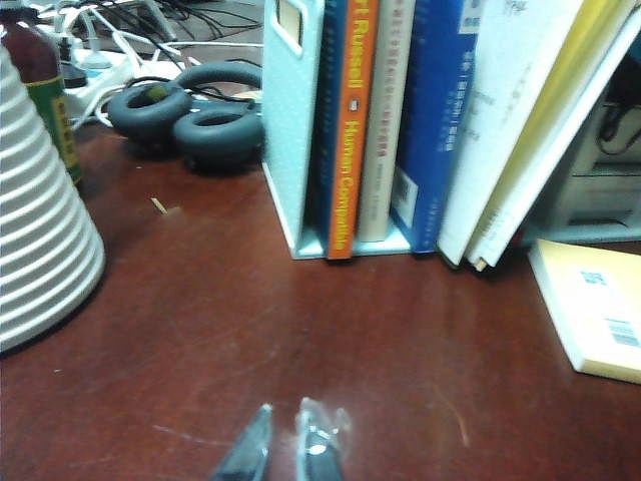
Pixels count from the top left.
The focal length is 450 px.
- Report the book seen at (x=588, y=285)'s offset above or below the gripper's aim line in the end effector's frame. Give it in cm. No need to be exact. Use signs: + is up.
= -11
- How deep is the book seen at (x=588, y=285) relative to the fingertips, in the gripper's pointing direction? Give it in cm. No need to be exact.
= 21
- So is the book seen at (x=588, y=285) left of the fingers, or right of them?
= right
